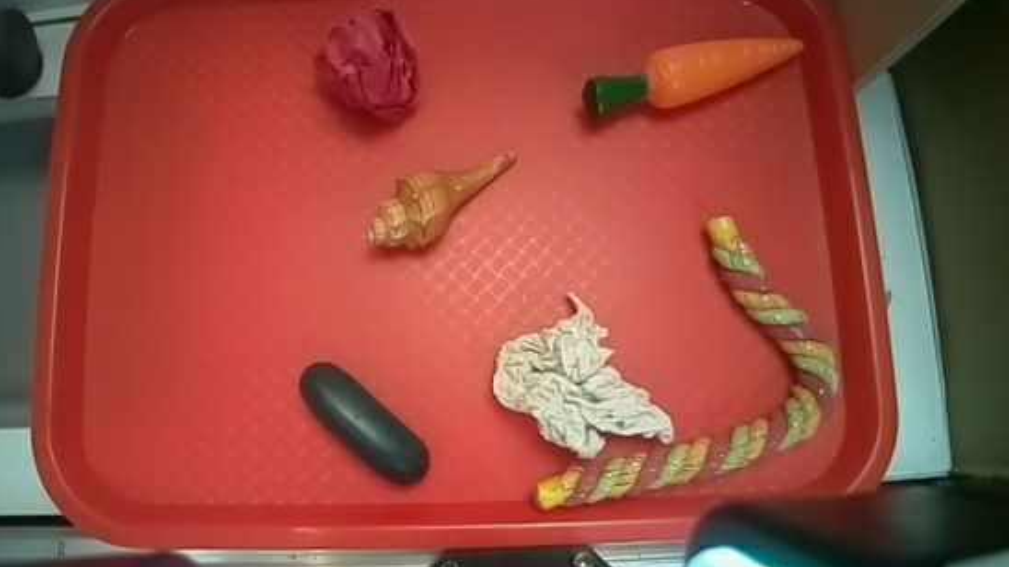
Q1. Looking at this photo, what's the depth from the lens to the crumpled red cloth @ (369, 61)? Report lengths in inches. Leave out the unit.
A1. 10.7

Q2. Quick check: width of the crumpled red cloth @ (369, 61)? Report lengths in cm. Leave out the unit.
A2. 4.6

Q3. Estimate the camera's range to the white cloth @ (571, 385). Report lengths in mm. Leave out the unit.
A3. 264

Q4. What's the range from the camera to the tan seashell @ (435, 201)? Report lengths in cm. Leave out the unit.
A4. 27.7

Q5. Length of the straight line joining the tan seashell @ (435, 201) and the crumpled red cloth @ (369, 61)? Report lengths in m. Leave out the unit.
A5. 0.070

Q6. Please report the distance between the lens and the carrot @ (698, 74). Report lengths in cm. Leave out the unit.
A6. 29.3

